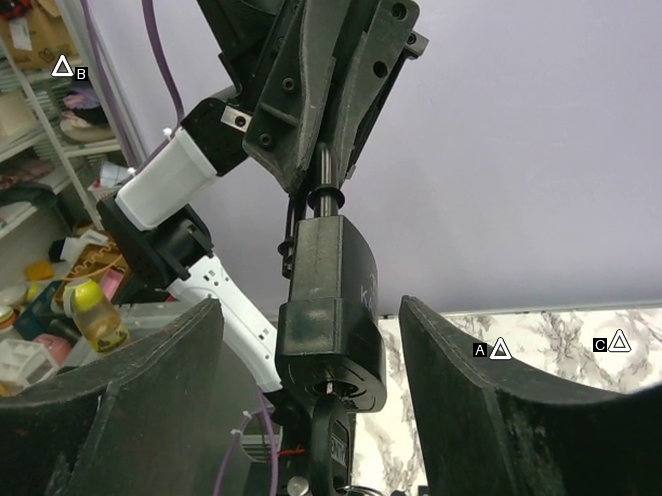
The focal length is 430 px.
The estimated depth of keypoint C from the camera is 70.2 cm.
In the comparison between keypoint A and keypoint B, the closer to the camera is keypoint A.
